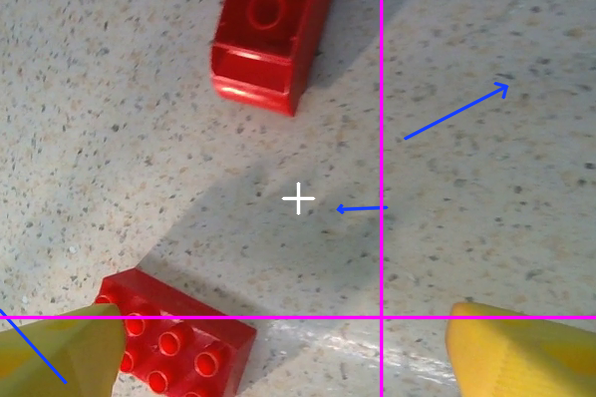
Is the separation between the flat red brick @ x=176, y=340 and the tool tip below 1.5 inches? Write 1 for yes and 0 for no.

0

